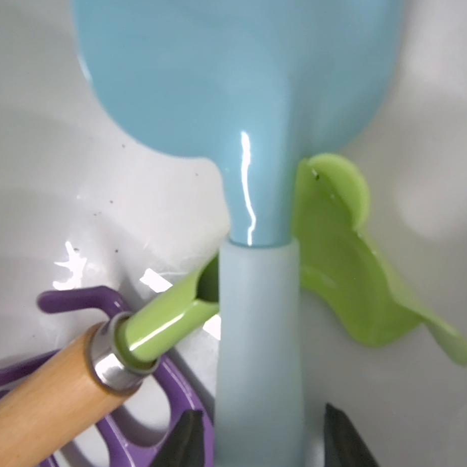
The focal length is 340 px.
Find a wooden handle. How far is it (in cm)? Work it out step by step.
Position in the image: (44, 413)
Endpoints: (0, 400), (44, 459)
Apparent size = √((44 − 0)² + (459 − 400)²) = 74 px
True size ≈ 2.1 cm
Depth = focal length × true size / apparent size = 340 × 2.1 / 74 = 9.6 cm
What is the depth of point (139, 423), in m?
0.117
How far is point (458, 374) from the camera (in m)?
0.087
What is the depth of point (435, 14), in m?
0.079
